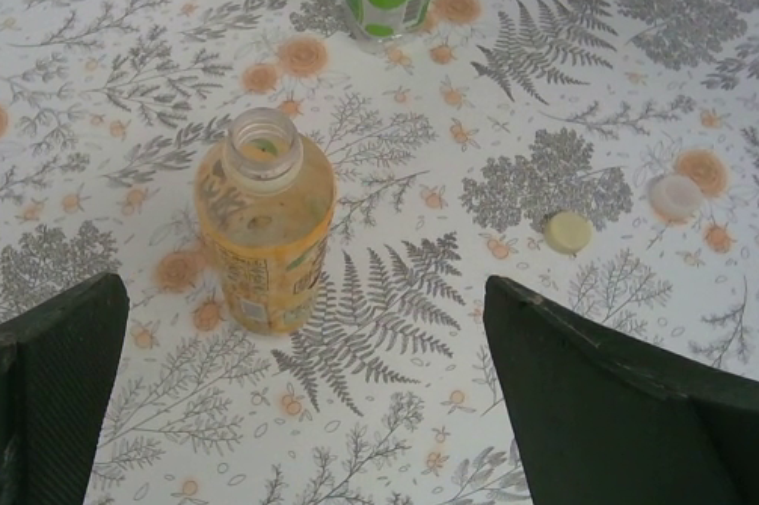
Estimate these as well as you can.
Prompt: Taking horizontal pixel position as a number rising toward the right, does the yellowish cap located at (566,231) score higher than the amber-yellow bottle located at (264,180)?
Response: Yes

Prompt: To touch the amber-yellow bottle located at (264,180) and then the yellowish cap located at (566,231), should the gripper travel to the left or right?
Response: Right

